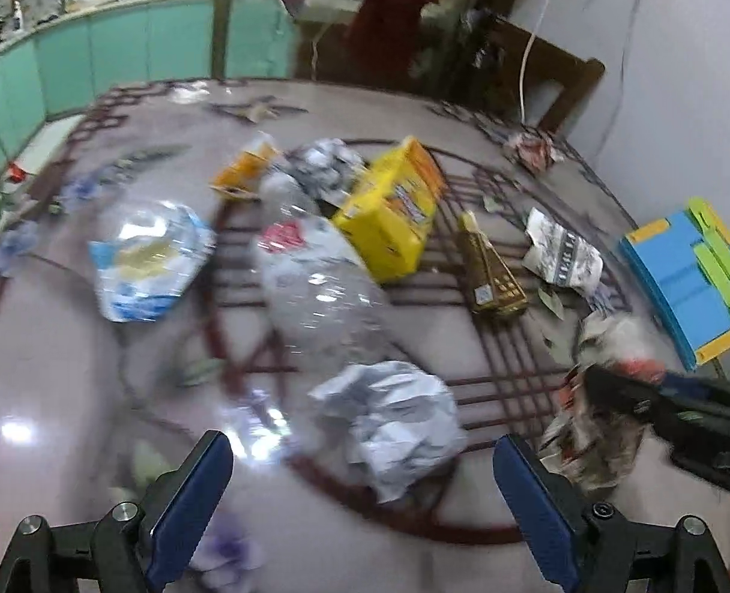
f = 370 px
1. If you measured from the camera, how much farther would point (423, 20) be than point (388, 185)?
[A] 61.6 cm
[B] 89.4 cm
[A] 61.6 cm
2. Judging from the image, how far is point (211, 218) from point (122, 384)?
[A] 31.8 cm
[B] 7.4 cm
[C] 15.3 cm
[C] 15.3 cm
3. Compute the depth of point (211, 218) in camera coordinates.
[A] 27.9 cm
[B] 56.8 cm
[A] 27.9 cm
